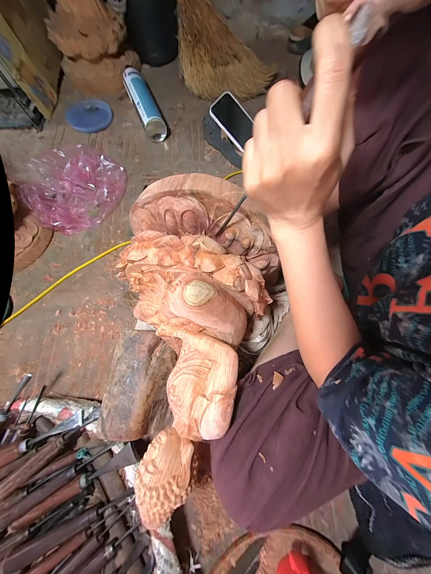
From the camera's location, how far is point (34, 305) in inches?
17.83

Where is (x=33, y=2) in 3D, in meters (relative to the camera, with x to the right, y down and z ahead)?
(-0.552, -0.865, 0.599)

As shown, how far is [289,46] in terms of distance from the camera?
0.75 metres

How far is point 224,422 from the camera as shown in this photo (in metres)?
0.23

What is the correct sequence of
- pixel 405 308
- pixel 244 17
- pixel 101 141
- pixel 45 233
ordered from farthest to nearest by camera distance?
1. pixel 244 17
2. pixel 101 141
3. pixel 45 233
4. pixel 405 308

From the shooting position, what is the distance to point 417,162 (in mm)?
235

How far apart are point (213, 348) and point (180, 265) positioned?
0.11 meters

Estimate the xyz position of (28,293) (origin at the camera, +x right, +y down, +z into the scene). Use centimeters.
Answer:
(-43.7, 1.6, 46.2)

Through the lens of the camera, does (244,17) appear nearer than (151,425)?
No

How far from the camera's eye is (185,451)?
24.8 centimetres

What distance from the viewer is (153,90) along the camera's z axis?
691mm

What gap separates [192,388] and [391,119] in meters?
0.40

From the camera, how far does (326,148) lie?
131 millimetres

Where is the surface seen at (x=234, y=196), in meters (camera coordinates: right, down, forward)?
(0.024, -0.111, 0.243)

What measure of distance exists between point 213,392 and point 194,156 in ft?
2.11

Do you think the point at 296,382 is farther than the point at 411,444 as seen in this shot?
Yes

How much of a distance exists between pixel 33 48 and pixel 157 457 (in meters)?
1.09

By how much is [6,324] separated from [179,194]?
0.50 m

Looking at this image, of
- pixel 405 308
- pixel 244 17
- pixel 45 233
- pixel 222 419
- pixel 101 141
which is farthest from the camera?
pixel 244 17

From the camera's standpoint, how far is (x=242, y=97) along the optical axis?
668 mm

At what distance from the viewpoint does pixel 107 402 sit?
31.3 cm

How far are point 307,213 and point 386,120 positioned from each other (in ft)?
0.55

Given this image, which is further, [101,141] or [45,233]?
[101,141]
